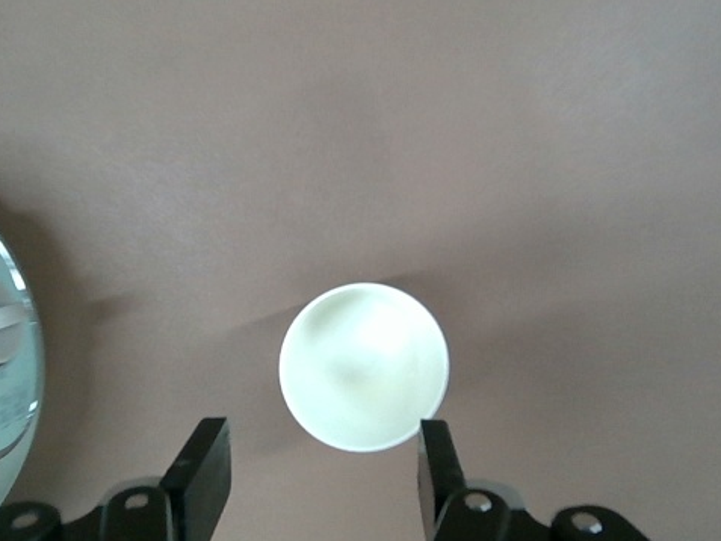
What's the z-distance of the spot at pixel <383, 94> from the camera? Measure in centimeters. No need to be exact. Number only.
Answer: 34
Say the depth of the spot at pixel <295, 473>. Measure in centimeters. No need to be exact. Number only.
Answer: 35
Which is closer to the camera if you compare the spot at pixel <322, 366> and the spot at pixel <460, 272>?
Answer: spot at pixel <322, 366>
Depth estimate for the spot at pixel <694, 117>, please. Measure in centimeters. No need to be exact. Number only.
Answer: 36
